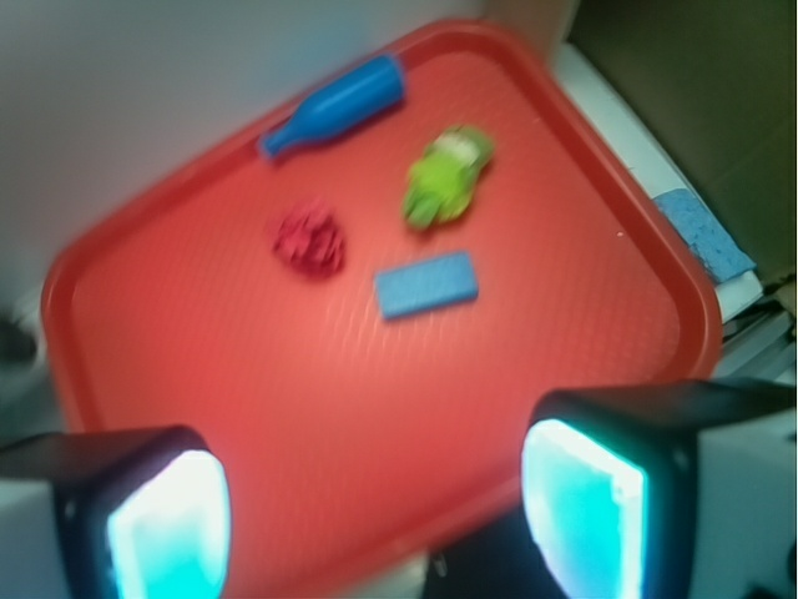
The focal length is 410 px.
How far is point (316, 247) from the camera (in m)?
0.265
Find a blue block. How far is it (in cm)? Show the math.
Pixel: (442, 281)
Opposite edges: (378, 296), (474, 273)
Apparent size = √((474 − 378)² + (296 − 273)²) = 99 px
True size ≈ 6.2 cm
Distance = focal length × true size / apparent size = 410 × 6.2 / 99 = 25.7 cm
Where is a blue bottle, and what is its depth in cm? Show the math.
Pixel: (369, 87)
Opposite edges: (262, 148), (401, 71)
Apparent size = √((401 − 262)² + (148 − 71)²) = 159 px
True size ≈ 11.3 cm
Distance = focal length × true size / apparent size = 410 × 11.3 / 159 = 29.1 cm
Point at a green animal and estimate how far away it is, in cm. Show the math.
Pixel: (444, 175)
Opposite edges: (421, 229), (467, 126)
Apparent size = √((467 − 421)² + (229 − 126)²) = 113 px
True size ≈ 7.3 cm
Distance = focal length × true size / apparent size = 410 × 7.3 / 113 = 26.5 cm
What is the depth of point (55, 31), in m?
0.200
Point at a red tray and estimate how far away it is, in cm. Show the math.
Pixel: (364, 436)
Opposite edges: (242, 131), (496, 513)
Apparent size = √((496 − 242)² + (513 − 131)²) = 459 px
True size ≈ 31.3 cm
Distance = focal length × true size / apparent size = 410 × 31.3 / 459 = 28.0 cm
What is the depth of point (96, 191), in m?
0.300
